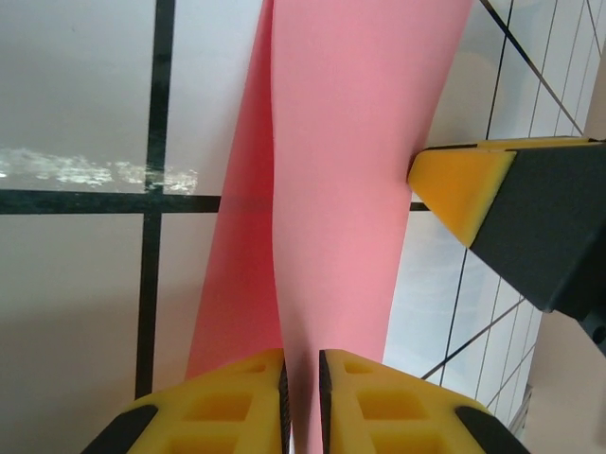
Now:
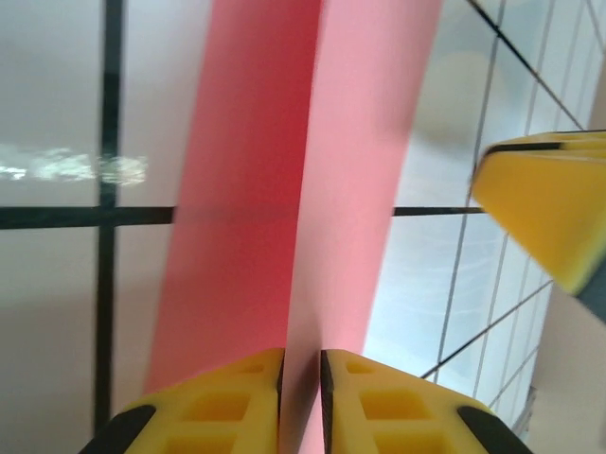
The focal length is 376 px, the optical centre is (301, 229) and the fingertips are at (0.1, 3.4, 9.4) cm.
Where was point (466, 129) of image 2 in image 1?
[475, 130]
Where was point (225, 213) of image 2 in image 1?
[263, 203]
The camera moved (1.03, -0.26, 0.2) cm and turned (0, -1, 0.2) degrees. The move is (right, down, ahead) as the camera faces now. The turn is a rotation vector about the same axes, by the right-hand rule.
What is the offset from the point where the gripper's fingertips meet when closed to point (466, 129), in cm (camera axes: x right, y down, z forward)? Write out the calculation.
Match in image 1: (475, 130)
Lens distortion: small
With the camera's turn undone = (475, 130) rotated by (0, 1, -0.2) degrees = (483, 129)
Disparity in x = 483 - 466 = 17 px
Pixels from centre = 483 - 301 = 182 px
Depth = (focal length * move right - pixels from centre * move ahead) / disparity = (376 * 1.03 - 182 * 0.2) / 17 = (387.28 - 36.4) / 17 = 350.88 / 17 = 20.6 cm
Right of the camera = (x - centre x) * depth / focal length = (466 - 301) * 20.6 / 376 = 9.0 cm
Down from the camera = (y - centre y) * depth / focal length = (129 - 229) * 20.6 / 376 = -5.5 cm
From the fingertips = (right, down, depth) - fingertips = (9.0, -5.5, 20.6) - (0.1, 3.4, 9.4) = (8.9, -8.9, 11.2) cm
Would the fingertips close on that exact spot? no
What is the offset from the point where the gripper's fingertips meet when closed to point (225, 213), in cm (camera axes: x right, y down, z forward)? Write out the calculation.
Match in image 1: (263, 203)
Lens distortion: small
With the camera's turn undone = (263, 203) rotated by (0, 1, -0.2) degrees = (270, 203)
Disparity in x = 270 - 225 = 45 px
Pixels from centre = 270 - 301 = -31 px
Depth = (focal length * move right - pixels from centre * move ahead) / disparity = (376 * 1.03 - (-31) * 0.2) / 45 = (387.28 - (-6.2)) / 45 = 393.48 / 45 = 8.7 cm
Right of the camera = (x - centre x) * depth / focal length = (225 - 301) * 8.7 / 376 = -1.8 cm
Down from the camera = (y - centre y) * depth / focal length = (213 - 229) * 8.7 / 376 = -0.4 cm
From the fingertips = (right, down, depth) - fingertips = (-1.8, -0.4, 8.7) - (0.1, 3.4, 9.4) = (-1.9, -3.8, -0.7) cm
Would the fingertips close on that exact spot? no
